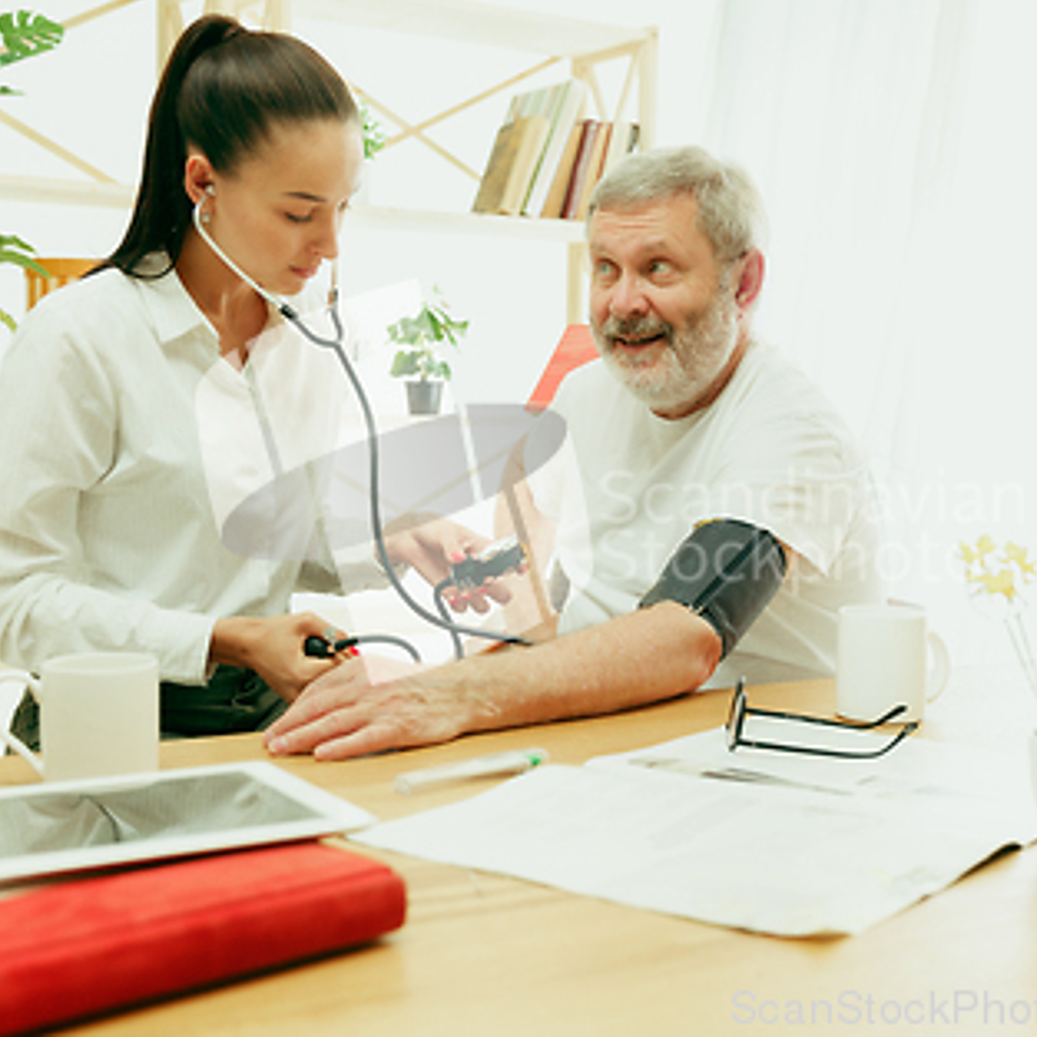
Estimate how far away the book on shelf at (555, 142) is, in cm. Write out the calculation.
Edge pixels: (577, 79), (523, 214)
Actual size across the view ≈ 32.1 cm
Size in pixels = √((577 − 523)² + (214 − 79)²) = 145 px
Focal length ≈ 1340 px
Distance from the camera = focal length × actual size ÷ size in pixels = 1340 × 32.1 ÷ 145 = 296.6 cm
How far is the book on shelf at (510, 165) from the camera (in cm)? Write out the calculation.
Edge pixels: (528, 116), (494, 215)
Actual size across the view ≈ 23.0 cm
Size in pixels = √((528 − 494)² + (215 − 116)²) = 105 px
Distance from the camera = focal length × actual size ÷ size in pixels = 1340 × 23.0 ÷ 105 = 293.5 cm
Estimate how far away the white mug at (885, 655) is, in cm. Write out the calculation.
Edge pixels: (896, 603), (896, 720)
Actual size across the view ≈ 10.6 cm
Size in pixels = 720 − 603 = 117 px
Distance from the camera = focal length × actual size ÷ size in pixels = 1340 × 10.6 ÷ 117 = 121.4 cm
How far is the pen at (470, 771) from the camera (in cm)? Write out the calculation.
Edge pixels: (393, 787), (548, 755)
Actual size across the view ≈ 11.9 cm
Size in pixels = √((548 − 393)² + (787 − 755)²) = 158 px
Distance from the camera = focal length × actual size ÷ size in pixels = 1340 × 11.9 ÷ 158 = 100.9 cm
